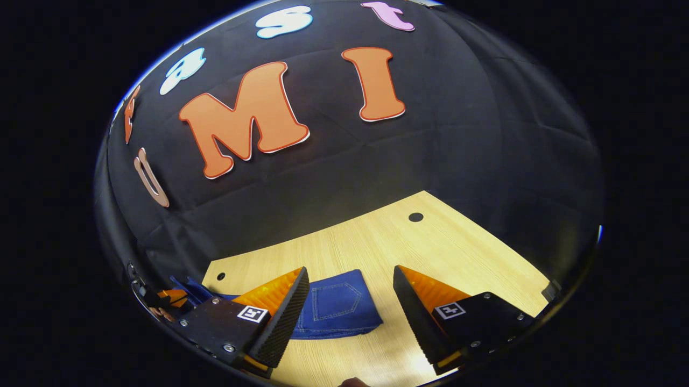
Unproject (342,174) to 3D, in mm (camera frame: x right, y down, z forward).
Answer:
(-9, -82, 544)

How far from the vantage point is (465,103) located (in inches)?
18.29

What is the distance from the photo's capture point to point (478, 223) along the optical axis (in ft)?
2.179

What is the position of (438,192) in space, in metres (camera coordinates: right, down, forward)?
(0.417, -0.026, 0.692)

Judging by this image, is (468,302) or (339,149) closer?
(468,302)

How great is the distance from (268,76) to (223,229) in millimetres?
613

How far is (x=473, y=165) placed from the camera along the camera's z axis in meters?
0.573

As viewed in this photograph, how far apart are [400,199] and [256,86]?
2.193 feet

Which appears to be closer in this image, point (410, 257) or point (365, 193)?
point (410, 257)

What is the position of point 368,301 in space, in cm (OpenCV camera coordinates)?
(5.1, 25.4, 31.0)

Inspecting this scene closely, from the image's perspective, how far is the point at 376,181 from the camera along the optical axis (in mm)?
591

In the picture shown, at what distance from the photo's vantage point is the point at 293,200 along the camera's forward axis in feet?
1.783

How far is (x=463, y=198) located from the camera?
663 millimetres

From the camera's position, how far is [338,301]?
327 millimetres

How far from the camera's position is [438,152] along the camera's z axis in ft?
1.948

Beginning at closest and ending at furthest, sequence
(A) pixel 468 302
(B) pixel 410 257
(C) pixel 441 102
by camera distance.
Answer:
1. (A) pixel 468 302
2. (B) pixel 410 257
3. (C) pixel 441 102

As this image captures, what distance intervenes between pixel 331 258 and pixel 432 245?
0.966 feet

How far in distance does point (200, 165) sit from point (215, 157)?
0.072 m

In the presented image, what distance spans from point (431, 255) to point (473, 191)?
18.31 inches

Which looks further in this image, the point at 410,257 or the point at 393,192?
the point at 393,192

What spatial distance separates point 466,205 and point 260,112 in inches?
35.72

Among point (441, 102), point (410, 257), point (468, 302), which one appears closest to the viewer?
point (468, 302)

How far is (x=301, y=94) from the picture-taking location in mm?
386
